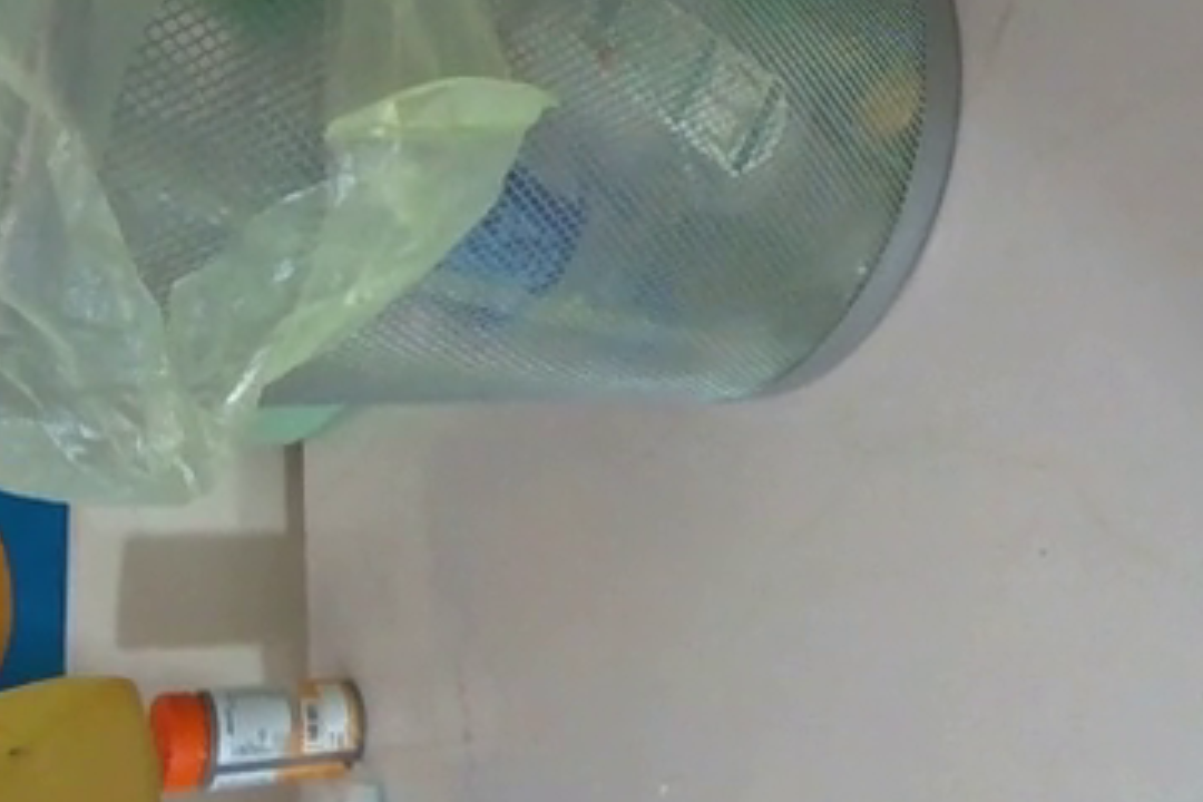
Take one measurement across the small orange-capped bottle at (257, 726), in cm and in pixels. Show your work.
Real size ≈ 4.9 cm
Edge pixels: (255, 689), (262, 782)
Size in the image = sqrt((262 - 255)^2 + (782 - 689)^2) = 93 px
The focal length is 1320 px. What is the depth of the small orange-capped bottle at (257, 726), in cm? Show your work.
Depth = focal length * real size / size in the image = 1320 * 4.9 / 93 = 69.5 cm
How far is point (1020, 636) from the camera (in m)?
0.398
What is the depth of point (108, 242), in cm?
25.6
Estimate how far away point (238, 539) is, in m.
0.881
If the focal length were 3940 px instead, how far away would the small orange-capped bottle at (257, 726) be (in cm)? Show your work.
Depth = focal length * real size / size in the image = 3940 * 4.9 / 93 = 207.6 cm
